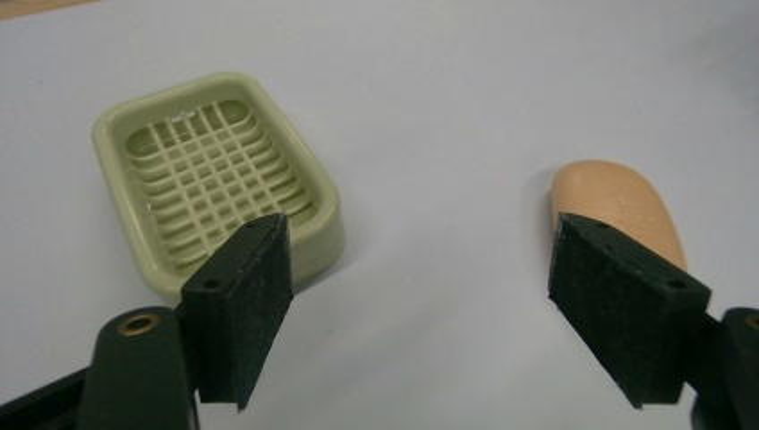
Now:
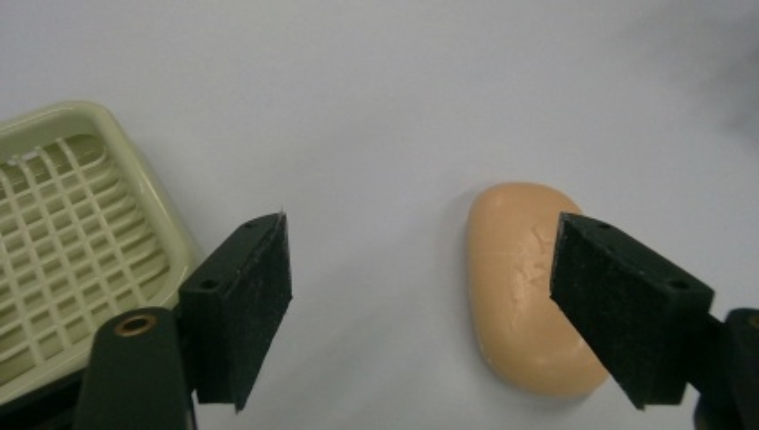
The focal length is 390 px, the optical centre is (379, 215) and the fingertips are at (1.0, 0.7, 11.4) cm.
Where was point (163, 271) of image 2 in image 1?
[306, 207]
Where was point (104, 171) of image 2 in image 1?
[250, 129]
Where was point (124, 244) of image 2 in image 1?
[271, 185]
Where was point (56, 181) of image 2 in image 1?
[212, 135]
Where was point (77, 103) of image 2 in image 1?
[233, 73]
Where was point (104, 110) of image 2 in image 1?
[253, 80]
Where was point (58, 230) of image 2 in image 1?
[218, 171]
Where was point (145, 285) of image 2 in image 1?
[291, 217]
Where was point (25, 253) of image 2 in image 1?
[196, 186]
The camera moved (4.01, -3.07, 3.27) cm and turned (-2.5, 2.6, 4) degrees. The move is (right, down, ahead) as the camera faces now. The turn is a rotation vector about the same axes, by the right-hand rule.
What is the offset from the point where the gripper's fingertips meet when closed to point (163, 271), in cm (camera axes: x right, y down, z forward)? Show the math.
Match in image 1: (306, 207)
Lens distortion: small
Corrected for the turn = (306, 207) rotated by (2.5, -2.6, -4) degrees = (286, 196)
Disparity in x = 286 - 163 = 123 px
Pixels from centre = 286 - 379 = -93 px
Depth = (focal length · move right - pixels from centre · move ahead) / disparity = (390 · 4.01 - (-93) · 3.27) / 123 = (1563.9 - (-304.11)) / 123 = 1868.01 / 123 = 15.2 cm
Right of the camera = (x - centre x) · depth / focal length = (163 - 379) · 15.2 / 390 = -8.4 cm
Down from the camera = (y - centre y) · depth / focal length = (271 - 215) · 15.2 / 390 = 2.2 cm
From the fingertips = (right, down, depth) - fingertips = (-8.4, 2.2, 15.2) - (1.0, 0.7, 11.4) = (-9.4, 1.5, 3.8) cm
Is that point where the fingertips would close? no
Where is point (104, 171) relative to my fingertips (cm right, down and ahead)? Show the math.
Match in image 1: (250, 129)
Lens distortion: small
Corrected for the turn = (250, 129) rotated by (2.5, -2.6, -4) degrees = (222, 120)
Disparity in x = 222 - 104 = 118 px
Pixels from centre = 222 - 379 = -157 px
Depth = (focal length · move right - pixels from centre · move ahead) / disparity = (390 · 4.01 - (-157) · 3.27) / 118 = (1563.9 - (-513.39)) / 118 = 2077.29 / 118 = 17.6 cm
Right of the camera ≈ -12.6 cm
Down from the camera ≈ -2.0 cm
From the fingertips = (right, down, depth) - fingertips = (-12.6, -2.0, 17.6) - (1.0, 0.7, 11.4) = (-13.6, -2.7, 6.2) cm
Is that point where the fingertips would close? no
